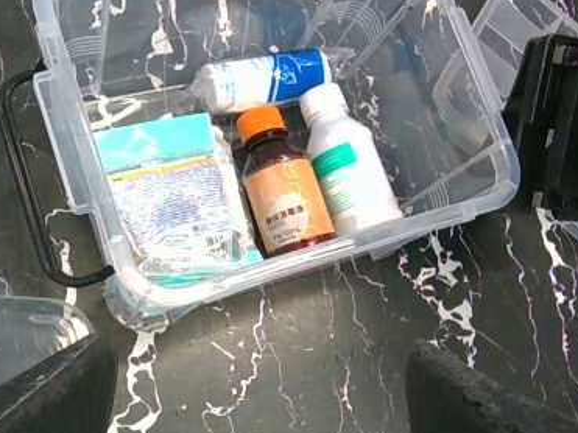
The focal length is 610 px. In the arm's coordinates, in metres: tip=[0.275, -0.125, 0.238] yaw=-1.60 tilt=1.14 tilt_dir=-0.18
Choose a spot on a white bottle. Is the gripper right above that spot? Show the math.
White bottle: pixel (343, 153)
Where the gripper would land: (142, 395)
Offset right in the image ~ 0.109 m
Offset up in the image ~ 0.147 m
Image right, in the arm's axes = (cos(yaw), sin(yaw)) = (cos(-1.60), sin(-1.60)) = (-0.029, -1.000)
Image up, in the arm's axes = (-sin(yaw), cos(yaw)) = (1.000, -0.029)
Move = offset right * image right + offset up * image up = 0.109 * (-0.029, -1.000) + 0.147 * (1.000, -0.029) = (0.144, -0.113) m
New position = tip + move = (0.275, -0.125) + (0.144, -0.113) = (0.419, -0.238) m
Distance to move = sqrt(0.144**2 + (-0.113)**2) = 0.183 m
Lined up (within 0.02 m)? 0.183 >= 0.02, so no
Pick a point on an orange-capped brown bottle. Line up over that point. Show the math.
Orange-capped brown bottle: pixel (292, 214)
Where the gripper would land: (142, 395)
Offset right in the image ~ 0.075 m
Offset up in the image ~ 0.104 m
Image right, in the arm's axes = (cos(yaw), sin(yaw)) = (cos(-1.60), sin(-1.60)) = (-0.029, -1.000)
Image up, in the arm's axes = (-sin(yaw), cos(yaw)) = (1.000, -0.029)
Move = offset right * image right + offset up * image up = 0.075 * (-0.029, -1.000) + 0.104 * (1.000, -0.029) = (0.102, -0.078) m
New position = tip + move = (0.275, -0.125) + (0.102, -0.078) = (0.377, -0.203) m
Distance to move = sqrt(0.102**2 + (-0.078)**2) = 0.128 m
Lined up already (within 0.02 m)? 0.128 >= 0.02, so no
